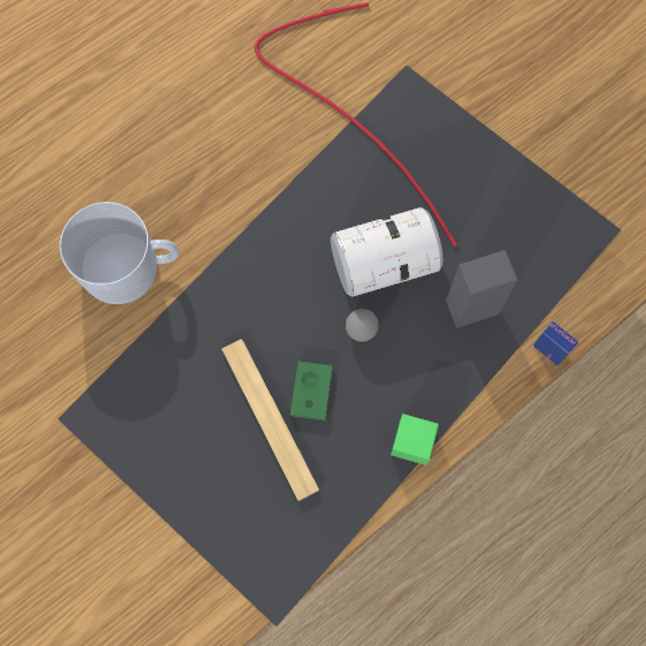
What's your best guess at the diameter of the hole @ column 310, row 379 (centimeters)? 1.9
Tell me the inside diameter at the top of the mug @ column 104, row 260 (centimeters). 9.3
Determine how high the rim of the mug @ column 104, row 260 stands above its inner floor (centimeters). 7.8
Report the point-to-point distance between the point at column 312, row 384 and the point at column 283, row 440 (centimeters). 7.1
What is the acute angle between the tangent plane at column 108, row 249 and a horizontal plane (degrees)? 0
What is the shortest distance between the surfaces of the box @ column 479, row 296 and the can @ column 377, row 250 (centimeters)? 2.6
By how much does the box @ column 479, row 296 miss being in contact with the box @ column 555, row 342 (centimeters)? 5.2
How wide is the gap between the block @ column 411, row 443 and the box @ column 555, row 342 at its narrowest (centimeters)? 14.8
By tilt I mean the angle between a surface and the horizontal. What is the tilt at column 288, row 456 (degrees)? 0
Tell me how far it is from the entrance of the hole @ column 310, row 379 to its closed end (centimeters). 0.4
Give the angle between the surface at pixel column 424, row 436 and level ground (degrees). 0
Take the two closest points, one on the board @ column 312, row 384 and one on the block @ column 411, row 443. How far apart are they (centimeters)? 7.9
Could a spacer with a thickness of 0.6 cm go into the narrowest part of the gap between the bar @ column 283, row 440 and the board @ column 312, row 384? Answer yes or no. Yes.
